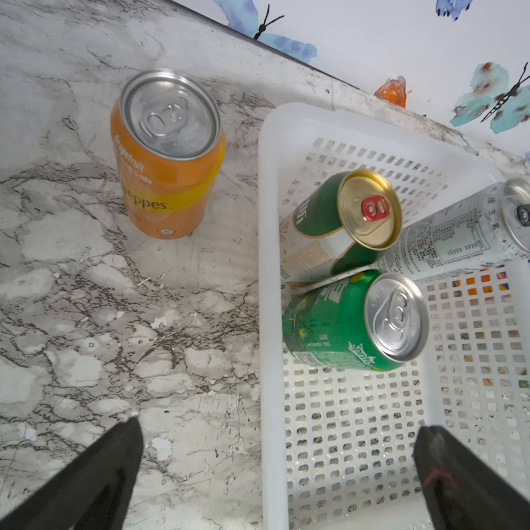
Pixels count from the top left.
If a crop box centered on the silver can near (x=492, y=229) were slid until it was centered on the orange can near (x=168, y=140), would it slide left or right?
=> Left
If the photo is trimmed a little at a time from the bottom, which of the orange can near (x=168, y=140) or the silver can near (x=492, y=229) gets cut off first?
=> The silver can
Which way, left or right, should you tell someone standing behind the camera and facing the same way to turn so the orange can near (x=168, y=140) is straight ahead?
=> Left
With image x growing to the right, if the target is the silver can near (x=492, y=229) and the gripper is at the bright green can near (x=357, y=324), is the error (target x minus gripper x) positive or negative?
=> Positive
Imagine arms parked at each side of the frame. Which arm, left or right, would need to stretch less to reach the bright green can near (x=357, y=324)?
=> Right
